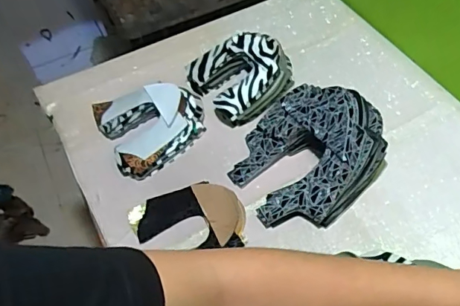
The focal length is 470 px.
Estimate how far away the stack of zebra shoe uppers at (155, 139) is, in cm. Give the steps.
Opposite edges: (103, 135), (200, 100)
Real size ≈ 17.0 cm
Size in pixels = sqrt((200 - 103)^2 + (135 - 100)^2) = 103 px
Depth = focal length * real size / size in pixels = 470 * 17.0 / 103 = 77.6 cm
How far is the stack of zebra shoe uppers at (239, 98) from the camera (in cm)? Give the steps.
Opposite edges: (198, 96), (278, 41)
Real size ≈ 16.8 cm
Size in pixels = sqrt((278 - 198)^2 + (96 - 41)^2) = 97 px
Depth = focal length * real size / size in pixels = 470 * 16.8 / 97 = 81.4 cm
